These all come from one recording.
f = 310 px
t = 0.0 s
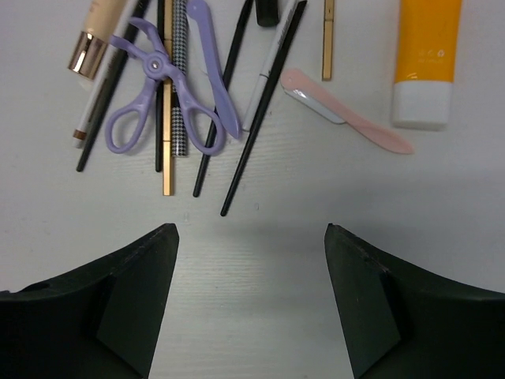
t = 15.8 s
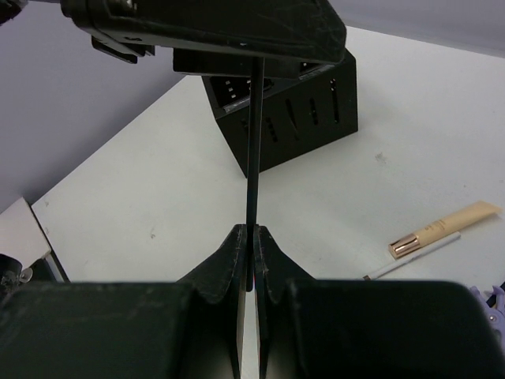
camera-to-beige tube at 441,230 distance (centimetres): 34.3
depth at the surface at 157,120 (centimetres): 64.5
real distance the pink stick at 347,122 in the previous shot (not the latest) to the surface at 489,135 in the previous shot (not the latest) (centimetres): 9.6
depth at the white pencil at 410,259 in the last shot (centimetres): 34.6
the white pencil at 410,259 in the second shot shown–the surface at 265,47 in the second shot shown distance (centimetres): 32.4
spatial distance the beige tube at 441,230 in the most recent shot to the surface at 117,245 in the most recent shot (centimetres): 44.9
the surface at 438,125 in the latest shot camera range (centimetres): 43.9
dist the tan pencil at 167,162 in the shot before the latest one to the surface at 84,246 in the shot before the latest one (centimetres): 9.5
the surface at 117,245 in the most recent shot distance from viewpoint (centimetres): 48.9
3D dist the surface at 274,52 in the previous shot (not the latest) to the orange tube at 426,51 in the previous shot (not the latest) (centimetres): 9.8
